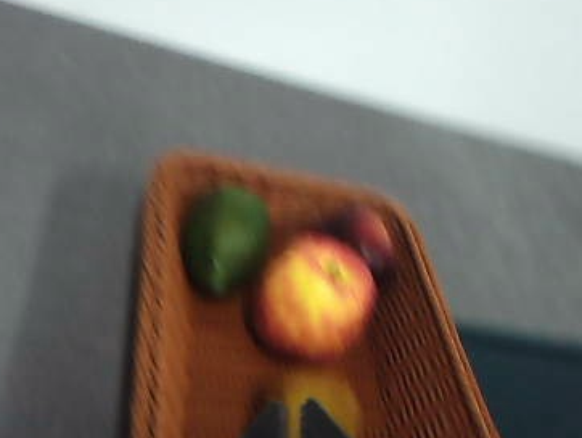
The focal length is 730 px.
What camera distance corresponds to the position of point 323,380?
1.261 feet

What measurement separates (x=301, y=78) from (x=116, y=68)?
202 mm

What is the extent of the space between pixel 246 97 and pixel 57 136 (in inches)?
8.49

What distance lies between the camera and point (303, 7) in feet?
2.404

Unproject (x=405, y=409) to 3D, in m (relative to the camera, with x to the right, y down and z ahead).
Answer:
(0.070, 0.115, 0.437)

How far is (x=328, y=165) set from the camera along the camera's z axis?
67.4cm

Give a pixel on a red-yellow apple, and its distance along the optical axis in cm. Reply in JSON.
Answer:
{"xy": [314, 293], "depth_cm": 41.3}

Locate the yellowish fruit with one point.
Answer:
[325,404]

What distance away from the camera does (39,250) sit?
46.3 cm

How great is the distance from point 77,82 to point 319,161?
8.71 inches

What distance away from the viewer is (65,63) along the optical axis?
65.3 centimetres

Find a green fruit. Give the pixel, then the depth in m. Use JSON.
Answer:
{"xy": [225, 239], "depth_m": 0.447}

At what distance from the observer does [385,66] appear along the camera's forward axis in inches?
30.94

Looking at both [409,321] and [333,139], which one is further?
[333,139]

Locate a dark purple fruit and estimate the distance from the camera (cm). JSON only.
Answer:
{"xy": [368, 232], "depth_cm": 47.6}

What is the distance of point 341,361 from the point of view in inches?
18.41

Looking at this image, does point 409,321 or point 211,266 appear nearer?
point 211,266

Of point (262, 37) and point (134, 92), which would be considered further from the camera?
point (262, 37)

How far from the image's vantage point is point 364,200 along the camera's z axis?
0.524 m

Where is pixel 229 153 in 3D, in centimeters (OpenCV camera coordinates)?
(-5.3, -5.6, 63.0)

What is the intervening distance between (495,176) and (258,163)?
28.6 centimetres
